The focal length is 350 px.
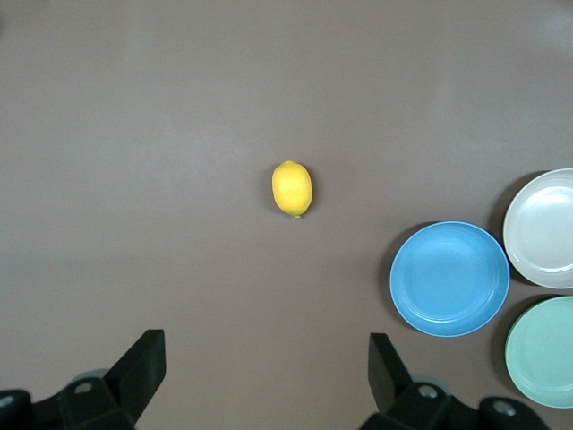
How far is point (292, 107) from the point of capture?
1.919ft

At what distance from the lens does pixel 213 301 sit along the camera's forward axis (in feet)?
2.044

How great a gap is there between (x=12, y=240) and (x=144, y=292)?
0.855 ft

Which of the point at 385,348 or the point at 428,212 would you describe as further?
the point at 428,212

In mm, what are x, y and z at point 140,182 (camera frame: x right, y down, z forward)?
(-262, -64, 607)

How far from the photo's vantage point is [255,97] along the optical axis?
585 millimetres

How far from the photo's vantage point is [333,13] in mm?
567

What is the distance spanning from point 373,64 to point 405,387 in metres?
0.565

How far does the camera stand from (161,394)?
64.4 cm

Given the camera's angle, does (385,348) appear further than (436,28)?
No

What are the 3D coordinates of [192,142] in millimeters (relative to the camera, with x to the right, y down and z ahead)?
(-166, -131, 597)

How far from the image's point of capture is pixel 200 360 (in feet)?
2.083

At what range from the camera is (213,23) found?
576mm

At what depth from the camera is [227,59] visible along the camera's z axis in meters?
0.581

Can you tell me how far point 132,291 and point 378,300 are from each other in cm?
44.1

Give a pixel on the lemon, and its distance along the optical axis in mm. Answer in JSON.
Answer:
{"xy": [292, 188], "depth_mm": 541}

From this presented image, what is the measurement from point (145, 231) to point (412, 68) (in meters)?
0.536
